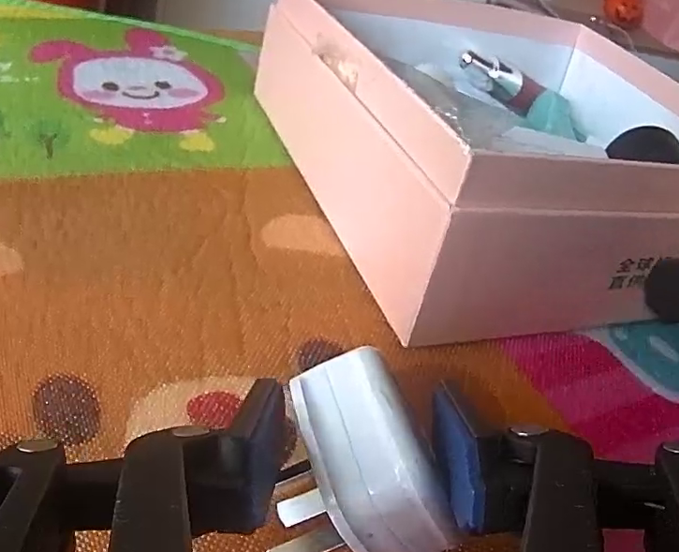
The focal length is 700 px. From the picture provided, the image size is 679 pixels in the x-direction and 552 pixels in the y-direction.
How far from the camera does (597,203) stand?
0.693 feet

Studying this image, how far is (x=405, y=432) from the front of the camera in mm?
129

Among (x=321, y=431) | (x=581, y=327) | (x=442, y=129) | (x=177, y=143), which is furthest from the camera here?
(x=177, y=143)

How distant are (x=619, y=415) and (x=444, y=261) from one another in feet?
0.262

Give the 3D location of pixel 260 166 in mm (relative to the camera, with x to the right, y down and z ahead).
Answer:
(-34, -47, 299)

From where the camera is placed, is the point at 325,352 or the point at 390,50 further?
the point at 390,50

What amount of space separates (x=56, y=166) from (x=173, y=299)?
0.307 feet

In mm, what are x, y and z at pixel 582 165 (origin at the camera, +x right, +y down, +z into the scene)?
(73, -33, 201)

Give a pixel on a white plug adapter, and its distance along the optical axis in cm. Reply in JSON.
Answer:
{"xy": [367, 458], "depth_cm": 12.6}

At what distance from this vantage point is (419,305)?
21.0 centimetres

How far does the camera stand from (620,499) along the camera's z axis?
0.291ft

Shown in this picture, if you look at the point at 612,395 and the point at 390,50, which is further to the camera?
the point at 390,50

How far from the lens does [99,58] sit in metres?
0.359

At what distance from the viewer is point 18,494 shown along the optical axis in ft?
0.257

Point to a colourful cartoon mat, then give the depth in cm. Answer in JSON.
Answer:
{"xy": [72, 271], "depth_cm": 21.4}

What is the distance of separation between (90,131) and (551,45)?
276mm

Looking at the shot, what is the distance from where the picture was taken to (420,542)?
120 millimetres

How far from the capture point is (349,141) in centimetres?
25.1

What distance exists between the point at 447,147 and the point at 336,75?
0.087 meters
